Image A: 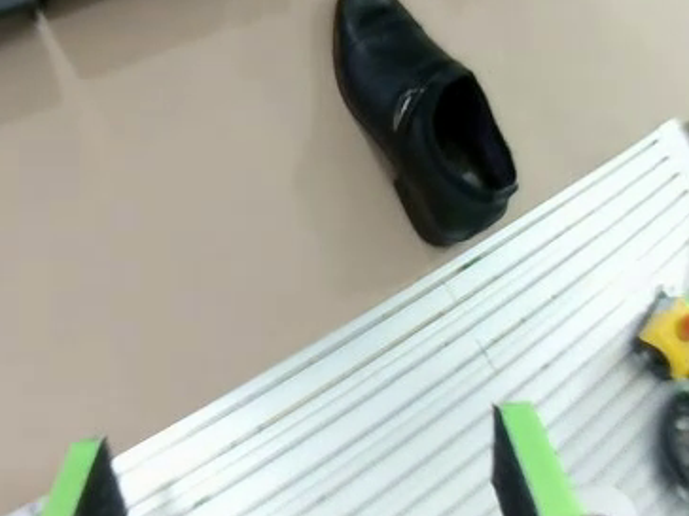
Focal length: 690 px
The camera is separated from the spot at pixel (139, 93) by 54.4cm.
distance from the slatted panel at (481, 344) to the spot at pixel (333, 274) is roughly 26.5cm
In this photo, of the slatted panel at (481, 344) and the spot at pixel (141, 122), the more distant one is the slatted panel at (481, 344).
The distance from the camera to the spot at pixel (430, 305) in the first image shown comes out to 74.7cm.
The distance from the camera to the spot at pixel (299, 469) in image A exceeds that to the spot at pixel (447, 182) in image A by 10.9cm.
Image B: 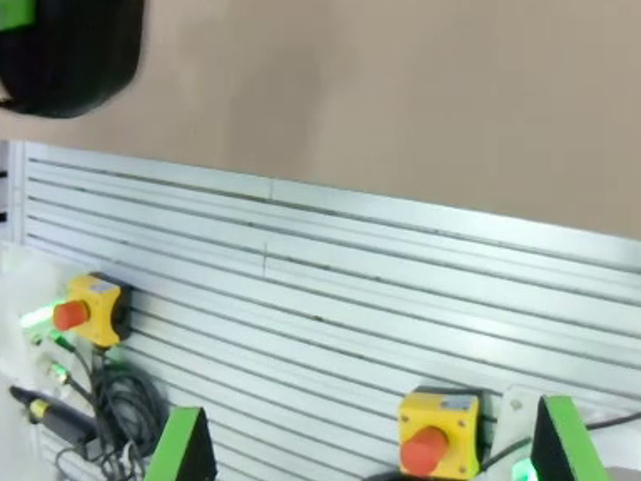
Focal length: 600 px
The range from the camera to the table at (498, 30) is 39.8cm.
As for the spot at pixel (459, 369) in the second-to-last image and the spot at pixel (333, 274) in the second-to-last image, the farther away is the spot at pixel (459, 369) in the second-to-last image.
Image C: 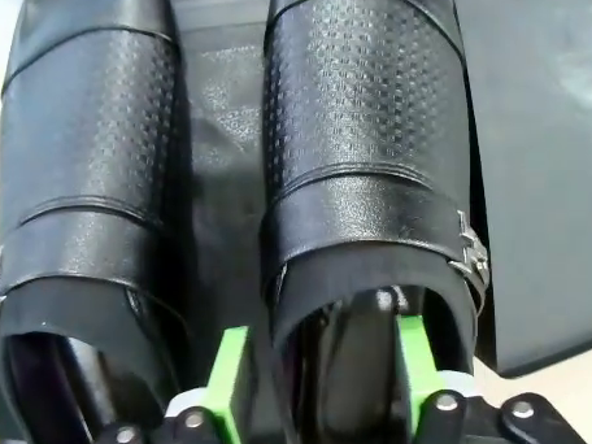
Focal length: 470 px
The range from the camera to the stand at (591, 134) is 22.5cm.
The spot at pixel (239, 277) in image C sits 22.1cm from the camera.
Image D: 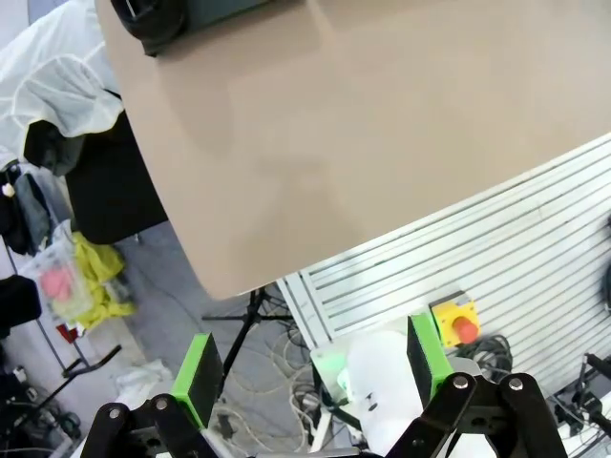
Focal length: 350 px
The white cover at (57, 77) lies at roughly 65.6cm from the camera.
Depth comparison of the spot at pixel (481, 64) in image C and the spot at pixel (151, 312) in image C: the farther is the spot at pixel (481, 64) in image C.
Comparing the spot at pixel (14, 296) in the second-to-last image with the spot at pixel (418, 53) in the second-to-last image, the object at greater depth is the spot at pixel (418, 53) in the second-to-last image.
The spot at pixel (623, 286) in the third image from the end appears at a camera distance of 50.7cm.
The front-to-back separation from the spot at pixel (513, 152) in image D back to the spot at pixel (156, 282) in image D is 100.7cm.
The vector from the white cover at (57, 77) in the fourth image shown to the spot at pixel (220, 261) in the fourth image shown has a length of 70.8cm.
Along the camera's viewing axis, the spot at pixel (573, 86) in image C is 22.0cm out.
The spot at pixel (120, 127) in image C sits 15.5cm from the camera.
